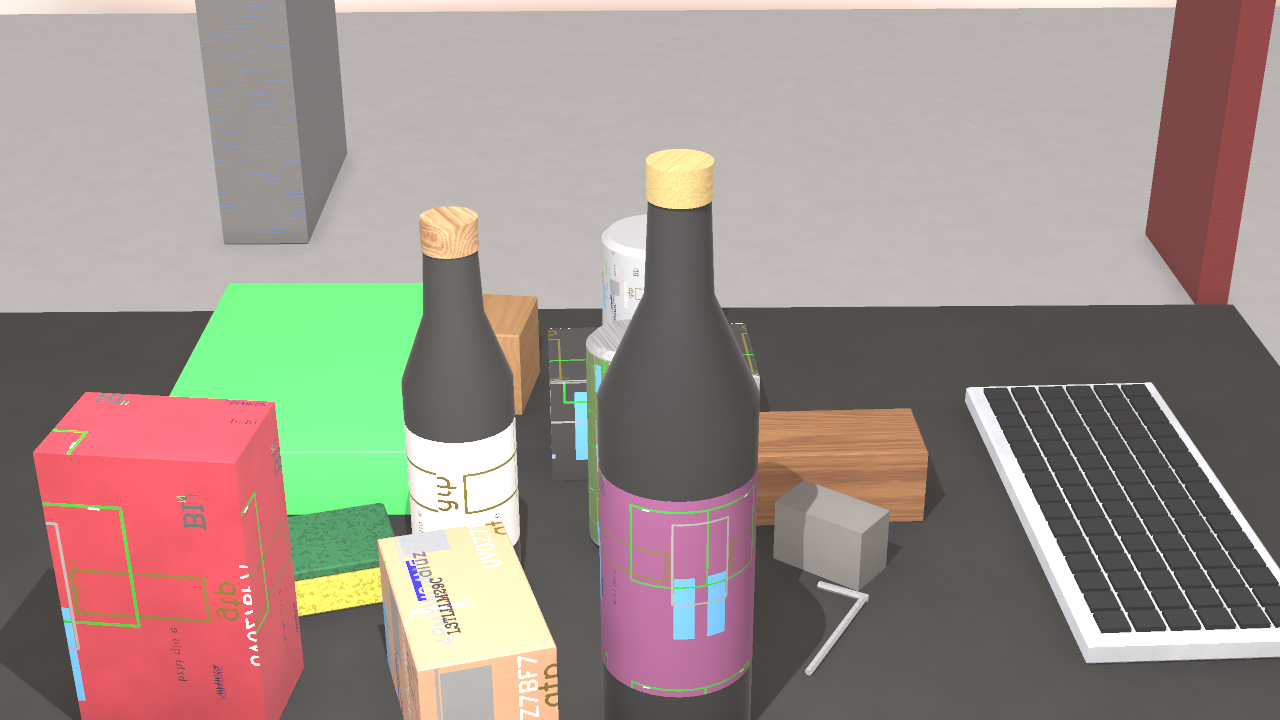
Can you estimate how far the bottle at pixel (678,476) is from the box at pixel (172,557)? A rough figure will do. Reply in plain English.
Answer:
Straight-line distance, the box at pixel (172,557) to the bottle at pixel (678,476): 25 centimetres.
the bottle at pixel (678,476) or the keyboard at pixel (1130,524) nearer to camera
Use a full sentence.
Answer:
Of the bottle at pixel (678,476) and the keyboard at pixel (1130,524), the shallower in depth is the bottle.
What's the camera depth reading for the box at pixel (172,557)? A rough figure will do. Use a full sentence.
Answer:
The box at pixel (172,557) is at a depth of 83 centimetres.
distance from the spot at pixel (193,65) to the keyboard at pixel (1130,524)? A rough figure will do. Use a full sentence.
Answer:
As the crow flies, the spot at pixel (193,65) to the keyboard at pixel (1130,524) is 434 centimetres.
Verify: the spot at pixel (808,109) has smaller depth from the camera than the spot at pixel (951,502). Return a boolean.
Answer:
false
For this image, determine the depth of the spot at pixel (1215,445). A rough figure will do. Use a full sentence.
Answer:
In camera coordinates, the spot at pixel (1215,445) has a depth of 114 centimetres.
